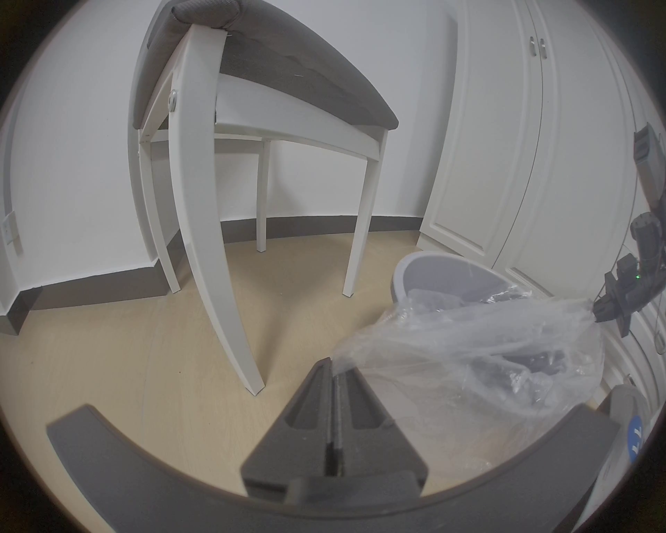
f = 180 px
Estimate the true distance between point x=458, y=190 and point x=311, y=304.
74.6 cm

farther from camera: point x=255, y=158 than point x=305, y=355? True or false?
true

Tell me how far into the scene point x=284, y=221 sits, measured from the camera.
73.6 cm

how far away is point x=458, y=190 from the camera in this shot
63.1 cm

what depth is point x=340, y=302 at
47.8 cm

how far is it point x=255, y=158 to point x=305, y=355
64.9 cm

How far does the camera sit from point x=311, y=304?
45.3 cm

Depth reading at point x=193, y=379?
23.5 cm

